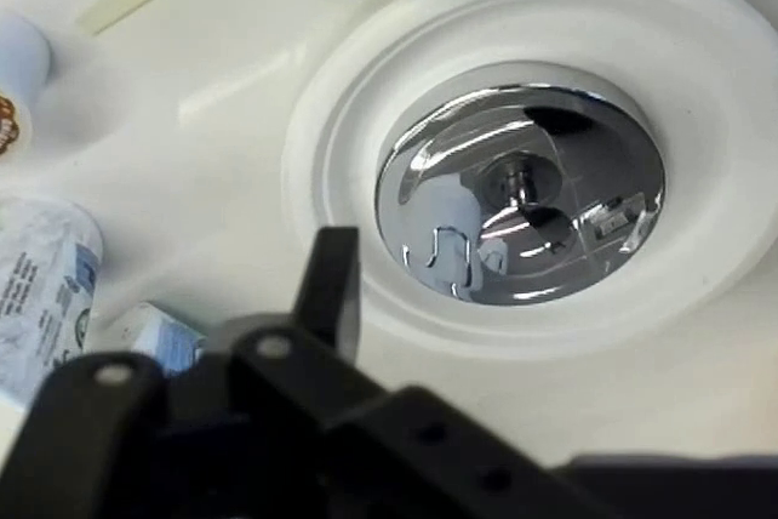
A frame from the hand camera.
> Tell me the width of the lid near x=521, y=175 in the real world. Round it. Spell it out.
Five inches.
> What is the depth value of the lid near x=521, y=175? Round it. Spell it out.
Fifteen inches.
